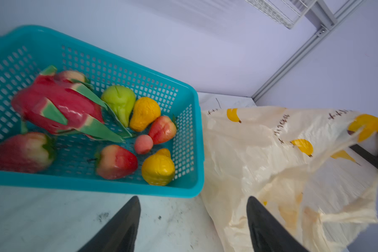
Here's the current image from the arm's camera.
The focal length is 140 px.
Query: Say how far the tool tip is from the green pear at (120, 104). No need to be exact. Spell it out.
Result: Two hundred eighty-two millimetres.
Query: What distance lies between the orange pear at (144, 113) and the tips of the gripper? No need to be exact. Spell it out.
Result: Two hundred seventy-seven millimetres.
Query: Along the hand's own axes, what displacement gets it to the dragon fruit at (58, 109)? No need to be exact. Spell it out.
Result: Left: two hundred twelve millimetres / up: eight millimetres / forward: one hundred forty-nine millimetres.
